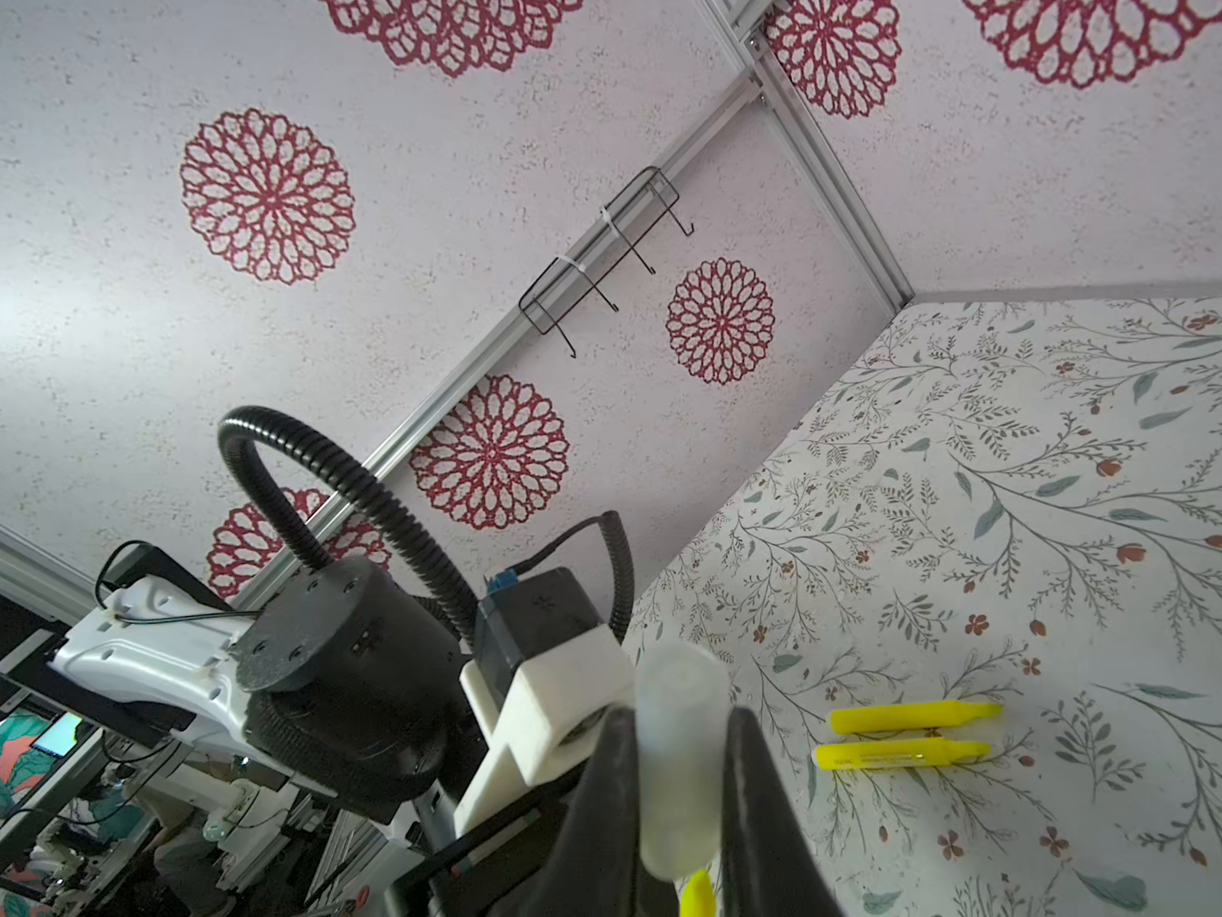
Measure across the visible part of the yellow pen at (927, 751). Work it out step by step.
Actual size ≈ 11.7 cm
Endpoints: (814, 757), (990, 749)
Size in pixels = √((990 - 814)² + (757 - 749)²) = 176 px
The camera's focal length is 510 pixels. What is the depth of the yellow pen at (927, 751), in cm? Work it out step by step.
Depth = focal length × actual size / size in pixels = 510 × 11.7 / 176 = 33.9 cm
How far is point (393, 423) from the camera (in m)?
0.68
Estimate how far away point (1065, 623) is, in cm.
34.0
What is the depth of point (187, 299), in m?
0.59
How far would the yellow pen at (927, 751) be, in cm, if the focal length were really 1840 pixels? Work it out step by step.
Depth = focal length × actual size / size in pixels = 1840 × 11.7 / 176 = 122.3 cm
